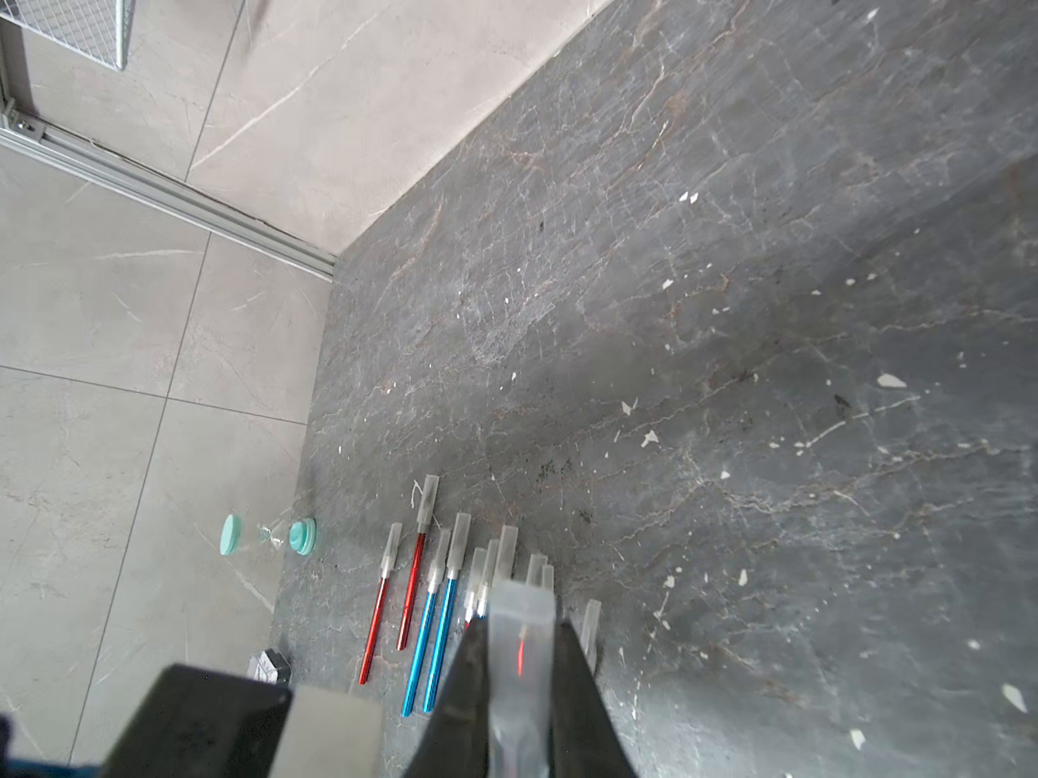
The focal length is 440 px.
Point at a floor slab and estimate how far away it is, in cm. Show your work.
Pixel: (60, 271)
Edge pixels: (31, 369), (83, 182)
Size in the image = sqrt((83 - 31)**2 + (369 - 182)**2) = 194 px
Physical size ~ 25.0 cm
Depth = focal length * physical size / size in the image = 440 * 25.0 / 194 = 56.7 cm
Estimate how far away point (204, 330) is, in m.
0.678
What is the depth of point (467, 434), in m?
0.383
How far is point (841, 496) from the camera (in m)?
0.187
